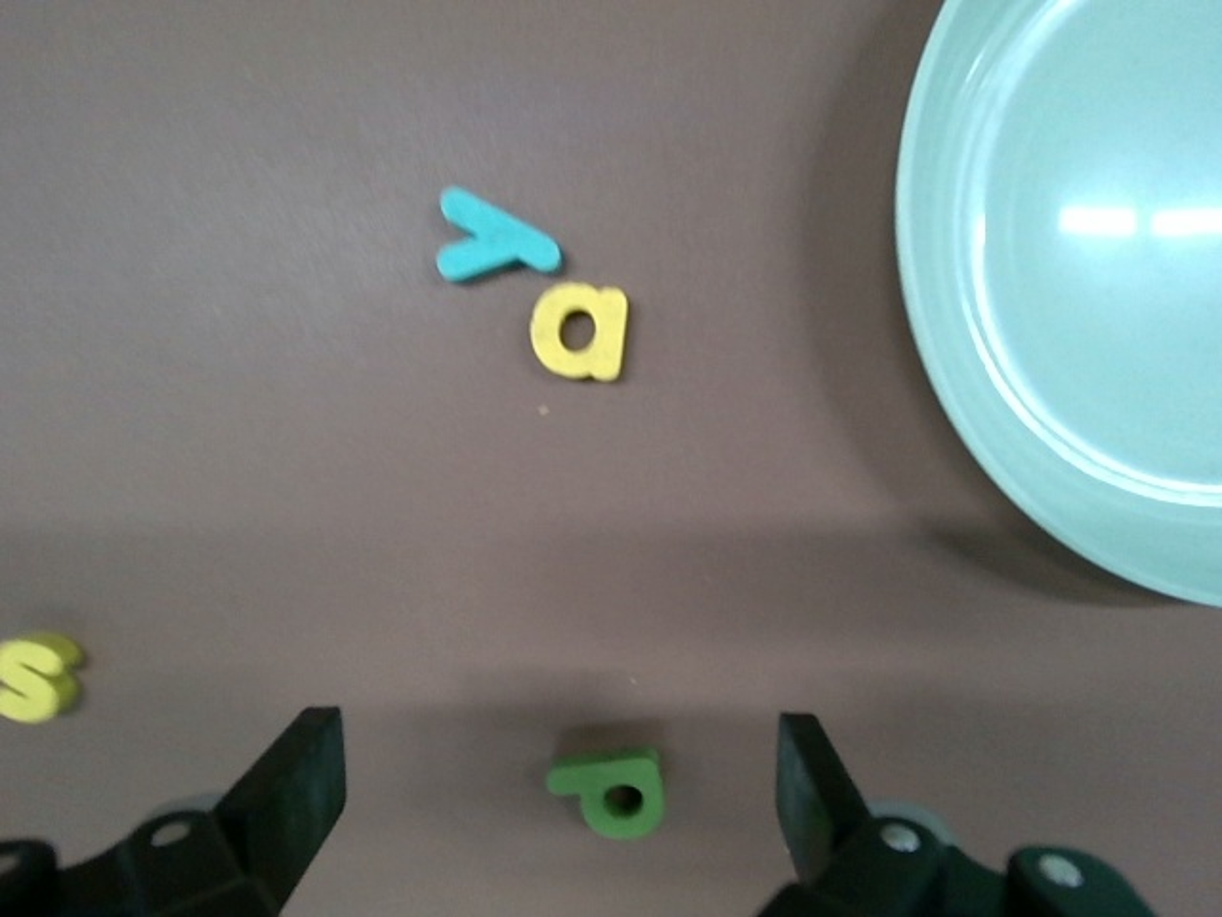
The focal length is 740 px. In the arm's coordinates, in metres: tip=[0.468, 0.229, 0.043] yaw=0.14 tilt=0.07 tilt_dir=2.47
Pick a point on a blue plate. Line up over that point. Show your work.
Blue plate: at (1058, 195)
Going straight down, the gripper lands at: (585, 657)
Error right in the picture ≈ 0.127 m
Error up in the picture ≈ 0.125 m
Picture right, in the arm's axes = (cos(yaw), sin(yaw)) = (cos(0.14), sin(0.14)) = (0.990, 0.140)
Picture up, in the arm's axes = (-sin(yaw), cos(yaw)) = (-0.140, 0.990)
Move = error right × picture right + error up × picture up = 0.127 × (0.990, 0.140) + 0.125 × (-0.140, 0.990) = (0.108, 0.142) m
New position = tip + move = (0.468, 0.229) + (0.108, 0.142) = (0.576, 0.371) m
Length of the move = √(0.108² + 0.142²) = 0.178 m
Lined up to begin with (within 0.02 m)? 0.178 ≥ 0.02, so no
